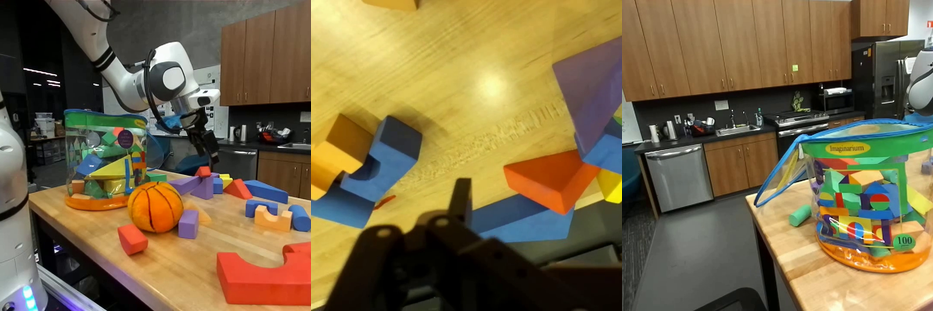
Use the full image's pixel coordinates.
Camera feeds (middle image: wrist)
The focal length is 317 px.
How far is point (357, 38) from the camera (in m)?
0.237
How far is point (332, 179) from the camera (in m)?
0.300
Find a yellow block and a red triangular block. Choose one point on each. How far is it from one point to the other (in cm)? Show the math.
Yellow block: pixel (617, 185), depth ~ 32.1 cm
Red triangular block: pixel (548, 177), depth ~ 31.5 cm
Difference across the image ~ 7.1 cm
Depth difference = 32.1 - 31.5 = 0.6 cm
Total distance = sqrt(difference across the image**2 + depth difference**2) = sqrt(7.1**2 + 0.6**2) = 7.1 cm
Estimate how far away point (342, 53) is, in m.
0.243
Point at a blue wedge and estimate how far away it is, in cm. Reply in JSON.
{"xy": [527, 224], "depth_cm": 35.6}
